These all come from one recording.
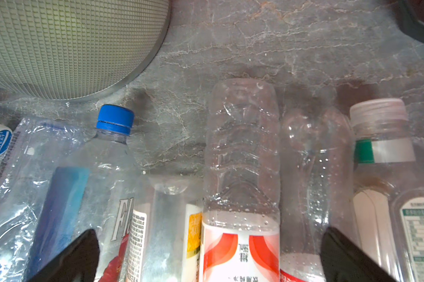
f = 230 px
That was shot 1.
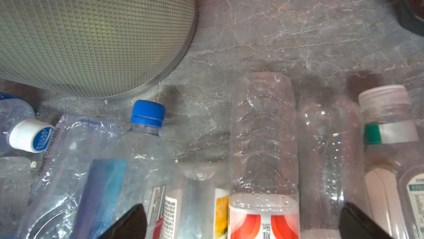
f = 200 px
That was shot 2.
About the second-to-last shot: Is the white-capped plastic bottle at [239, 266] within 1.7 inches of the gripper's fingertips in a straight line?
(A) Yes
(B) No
(B)
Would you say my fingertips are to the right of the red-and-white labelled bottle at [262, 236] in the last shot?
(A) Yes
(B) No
(B)
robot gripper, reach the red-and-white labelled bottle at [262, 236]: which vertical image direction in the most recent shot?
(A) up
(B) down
(B)
